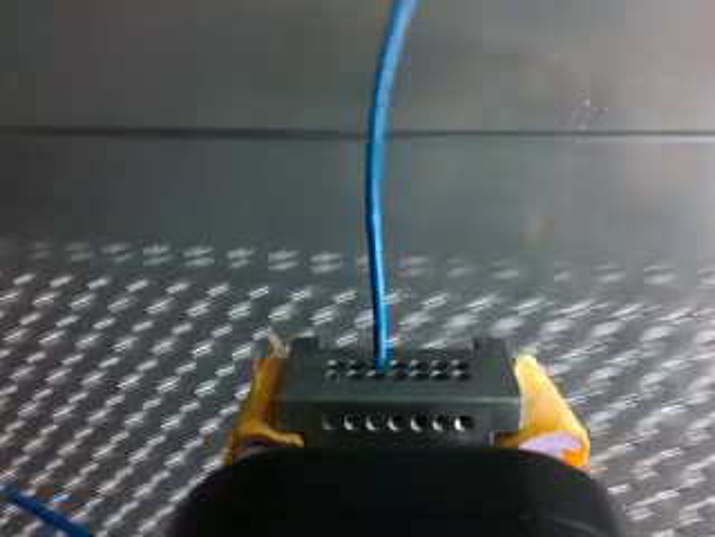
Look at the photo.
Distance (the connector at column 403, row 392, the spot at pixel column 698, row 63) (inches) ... 8.0
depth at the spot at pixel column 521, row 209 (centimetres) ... 27.1
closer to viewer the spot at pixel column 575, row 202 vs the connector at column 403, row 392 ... connector at column 403, row 392
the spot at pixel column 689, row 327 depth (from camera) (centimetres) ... 26.6
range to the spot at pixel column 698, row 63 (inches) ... 9.6
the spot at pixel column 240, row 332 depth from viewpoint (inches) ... 12.3
